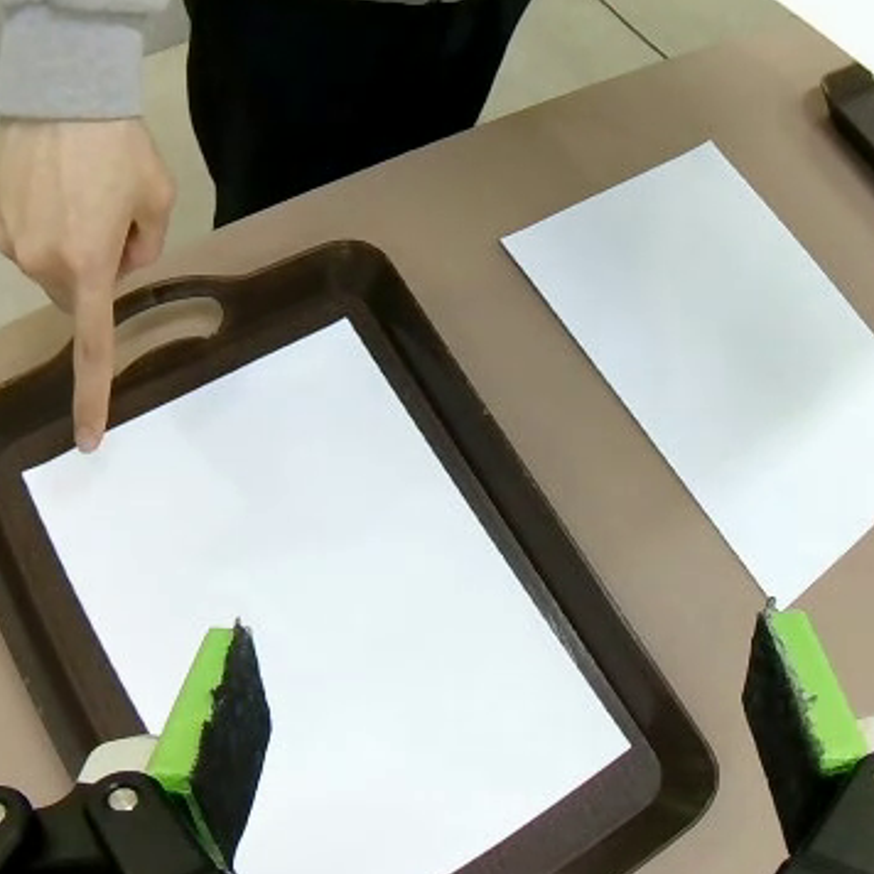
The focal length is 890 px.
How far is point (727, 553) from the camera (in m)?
0.516
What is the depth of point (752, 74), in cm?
72.2
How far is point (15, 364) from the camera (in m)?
0.472
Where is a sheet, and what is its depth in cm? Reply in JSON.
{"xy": [791, 425], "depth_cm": 56.7}
